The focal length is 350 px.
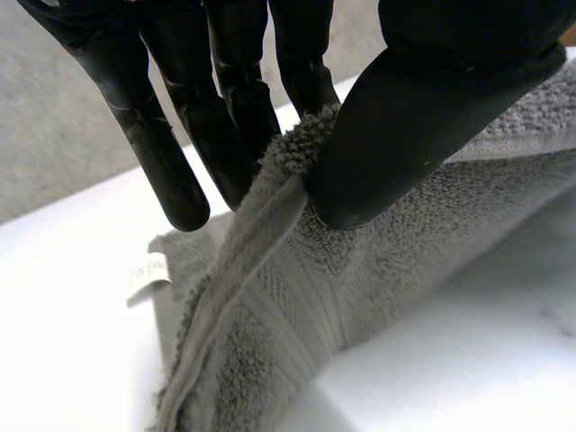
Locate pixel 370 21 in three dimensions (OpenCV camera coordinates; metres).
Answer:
(0.207, -0.503, 0.891)

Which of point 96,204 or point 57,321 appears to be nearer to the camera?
point 57,321

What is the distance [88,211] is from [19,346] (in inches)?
10.55

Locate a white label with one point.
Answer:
(148, 274)

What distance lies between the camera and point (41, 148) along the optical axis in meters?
0.59

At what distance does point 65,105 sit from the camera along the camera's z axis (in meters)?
0.59

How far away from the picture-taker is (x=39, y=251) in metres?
0.48

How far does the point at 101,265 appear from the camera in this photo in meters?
0.41

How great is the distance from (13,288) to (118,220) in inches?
5.68

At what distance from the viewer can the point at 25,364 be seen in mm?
305

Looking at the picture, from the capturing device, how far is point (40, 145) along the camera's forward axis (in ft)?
1.93

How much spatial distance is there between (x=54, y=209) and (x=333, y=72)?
679mm

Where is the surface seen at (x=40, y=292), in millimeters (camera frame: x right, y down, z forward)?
(-277, 83, 392)

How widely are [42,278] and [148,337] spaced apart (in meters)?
0.21

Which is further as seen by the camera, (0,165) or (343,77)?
(343,77)

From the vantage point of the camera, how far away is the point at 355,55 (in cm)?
89.6

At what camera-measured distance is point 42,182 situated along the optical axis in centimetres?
60.6

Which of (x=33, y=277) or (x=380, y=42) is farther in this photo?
(x=380, y=42)
